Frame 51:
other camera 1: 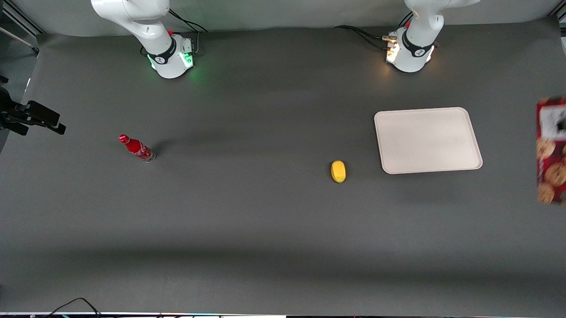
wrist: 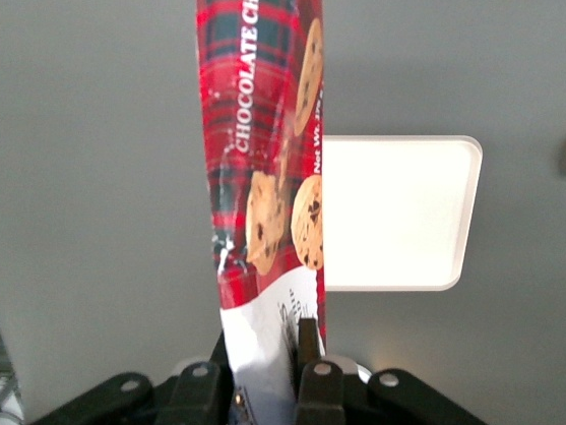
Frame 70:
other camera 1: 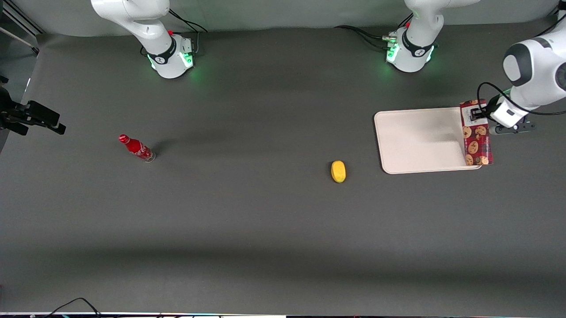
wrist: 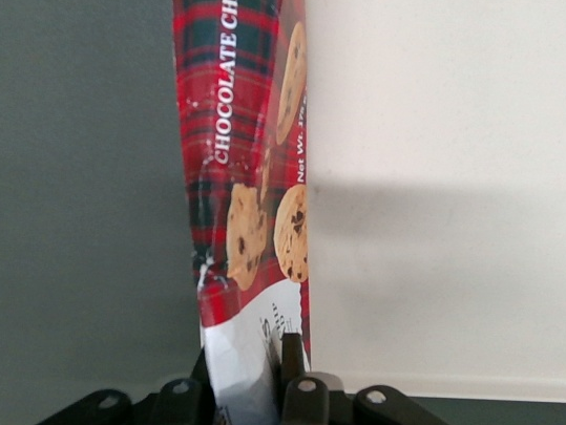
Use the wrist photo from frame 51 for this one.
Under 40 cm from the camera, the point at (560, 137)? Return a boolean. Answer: false
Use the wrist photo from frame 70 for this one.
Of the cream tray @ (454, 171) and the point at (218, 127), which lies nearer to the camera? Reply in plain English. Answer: Going with the point at (218, 127).
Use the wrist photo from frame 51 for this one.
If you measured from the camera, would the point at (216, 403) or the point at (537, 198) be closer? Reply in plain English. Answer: I'd say the point at (216, 403).
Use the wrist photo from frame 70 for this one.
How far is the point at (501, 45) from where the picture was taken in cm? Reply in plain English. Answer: 20.1 cm from the camera.
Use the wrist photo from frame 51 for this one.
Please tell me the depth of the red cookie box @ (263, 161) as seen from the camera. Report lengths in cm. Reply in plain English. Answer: 10.4 cm.
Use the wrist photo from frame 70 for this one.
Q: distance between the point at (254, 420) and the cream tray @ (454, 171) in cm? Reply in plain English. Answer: Just about 16.7 cm.
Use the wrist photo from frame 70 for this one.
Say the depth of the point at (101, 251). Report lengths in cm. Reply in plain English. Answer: About 24.8 cm.
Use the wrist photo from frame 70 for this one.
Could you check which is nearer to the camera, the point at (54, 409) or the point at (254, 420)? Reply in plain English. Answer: The point at (254, 420) is nearer the lens.
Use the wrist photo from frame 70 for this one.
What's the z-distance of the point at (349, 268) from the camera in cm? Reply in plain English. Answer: Maybe 24.2 cm.
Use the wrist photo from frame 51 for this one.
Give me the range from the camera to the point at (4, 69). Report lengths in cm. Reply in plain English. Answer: Around 51.3 cm.
